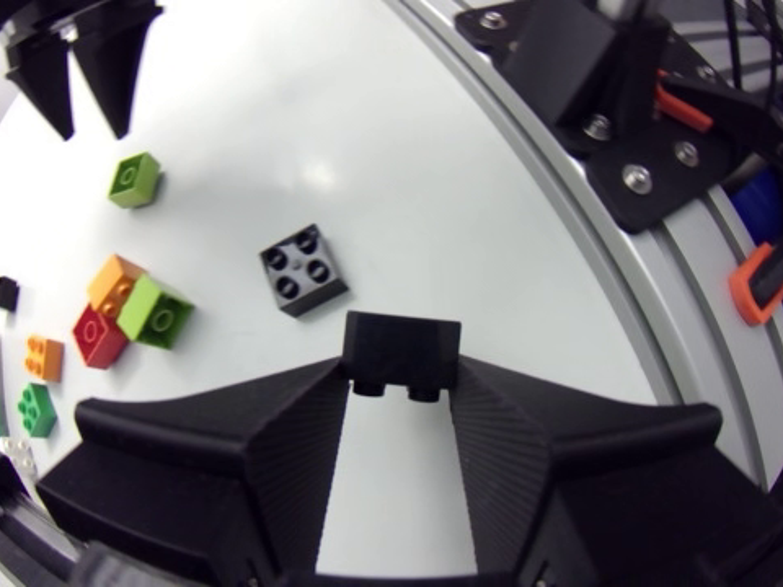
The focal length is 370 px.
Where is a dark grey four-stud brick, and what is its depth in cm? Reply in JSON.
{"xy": [304, 268], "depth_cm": 16.4}
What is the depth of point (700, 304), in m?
0.121
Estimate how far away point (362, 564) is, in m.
0.132
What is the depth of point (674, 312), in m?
0.118
